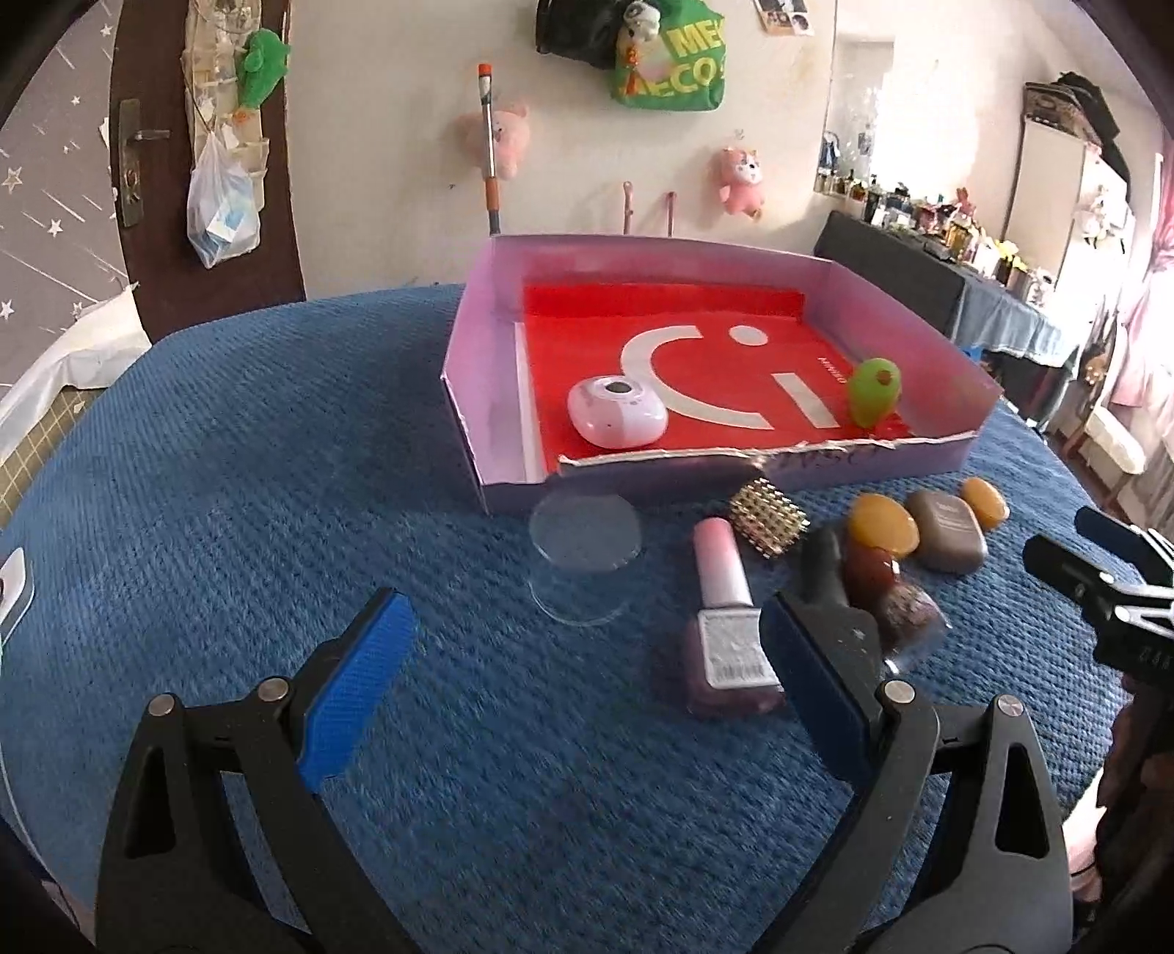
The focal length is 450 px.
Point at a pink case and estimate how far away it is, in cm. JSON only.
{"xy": [617, 420], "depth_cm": 20.6}
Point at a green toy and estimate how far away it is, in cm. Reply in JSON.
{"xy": [874, 391], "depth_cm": 23.1}
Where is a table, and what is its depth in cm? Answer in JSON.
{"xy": [221, 514], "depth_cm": 17.4}
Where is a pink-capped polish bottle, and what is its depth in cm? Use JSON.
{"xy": [723, 632], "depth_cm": 13.3}
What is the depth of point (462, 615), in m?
0.153
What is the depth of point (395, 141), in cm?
97.2
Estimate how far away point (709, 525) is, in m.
0.172
